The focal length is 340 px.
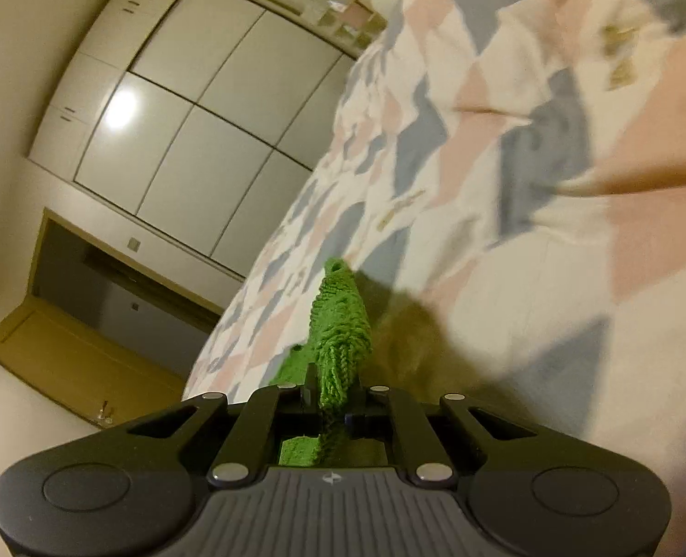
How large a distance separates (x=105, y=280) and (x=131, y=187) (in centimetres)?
176.8

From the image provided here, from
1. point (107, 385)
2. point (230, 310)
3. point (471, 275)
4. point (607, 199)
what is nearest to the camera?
point (607, 199)

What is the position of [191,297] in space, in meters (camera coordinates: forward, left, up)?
(2.310, 1.091, -0.132)

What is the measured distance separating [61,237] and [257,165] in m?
2.031

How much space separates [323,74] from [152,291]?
2872 mm

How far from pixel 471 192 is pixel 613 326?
0.222 m

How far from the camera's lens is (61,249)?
8.103 feet

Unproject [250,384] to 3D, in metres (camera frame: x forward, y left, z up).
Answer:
(0.656, 0.186, -0.214)

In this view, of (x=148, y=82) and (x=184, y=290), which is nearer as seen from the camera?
(x=148, y=82)

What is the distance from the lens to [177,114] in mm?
1890

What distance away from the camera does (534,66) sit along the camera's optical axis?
259 millimetres

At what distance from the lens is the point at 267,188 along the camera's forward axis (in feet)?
7.187

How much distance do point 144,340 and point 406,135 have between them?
3881mm

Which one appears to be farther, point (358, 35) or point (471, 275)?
point (358, 35)

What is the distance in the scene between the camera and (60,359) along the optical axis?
1806 mm

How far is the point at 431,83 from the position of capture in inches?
16.93

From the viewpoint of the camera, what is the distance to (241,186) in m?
2.153

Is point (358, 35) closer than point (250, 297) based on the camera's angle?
No

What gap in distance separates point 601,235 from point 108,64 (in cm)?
272.0

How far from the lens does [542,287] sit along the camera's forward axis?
183mm

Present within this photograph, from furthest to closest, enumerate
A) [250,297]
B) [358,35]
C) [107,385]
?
1. [107,385]
2. [358,35]
3. [250,297]

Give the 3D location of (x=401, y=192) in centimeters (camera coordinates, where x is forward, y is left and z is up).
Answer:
(48.4, -8.5, 12.5)

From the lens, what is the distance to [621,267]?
0.456 ft
